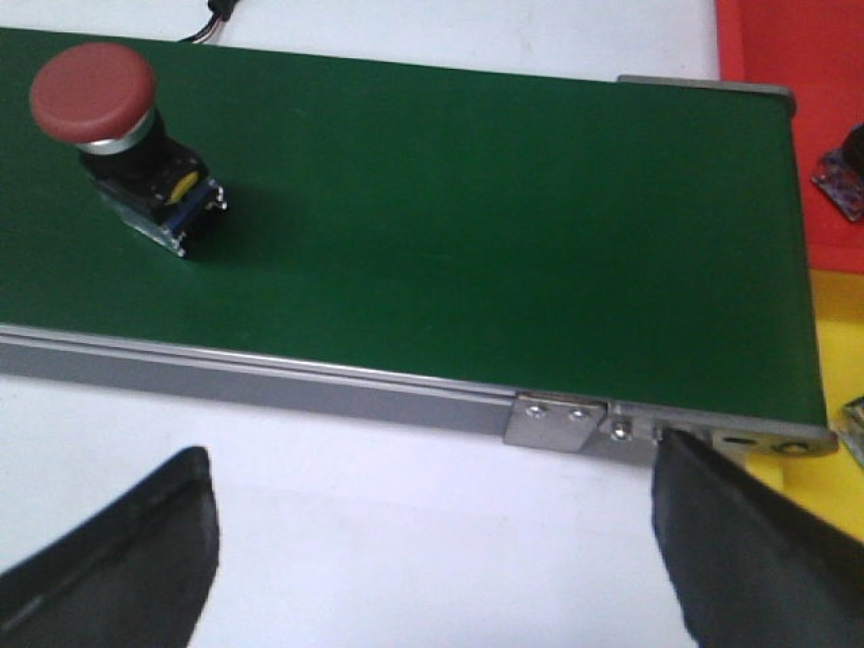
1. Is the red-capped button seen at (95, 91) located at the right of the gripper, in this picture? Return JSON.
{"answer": false}
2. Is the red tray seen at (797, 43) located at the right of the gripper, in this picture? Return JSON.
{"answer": true}
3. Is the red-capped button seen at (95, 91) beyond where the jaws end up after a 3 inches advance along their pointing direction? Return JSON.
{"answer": true}
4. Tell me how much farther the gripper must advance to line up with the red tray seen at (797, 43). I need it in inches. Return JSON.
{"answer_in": 13}
